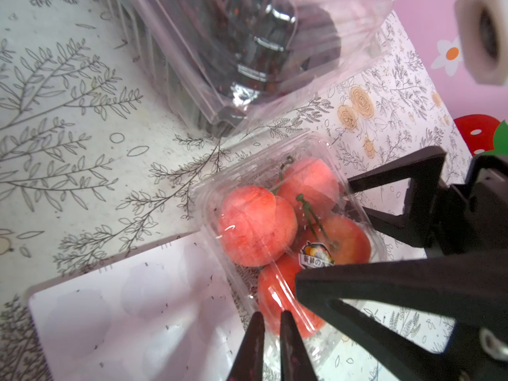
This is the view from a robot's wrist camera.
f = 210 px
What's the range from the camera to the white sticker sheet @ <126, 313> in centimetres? 9.5 cm
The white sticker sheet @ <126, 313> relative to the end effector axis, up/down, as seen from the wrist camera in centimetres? 0.2 cm up
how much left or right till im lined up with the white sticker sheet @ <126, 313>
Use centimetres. 6.6 cm to the left
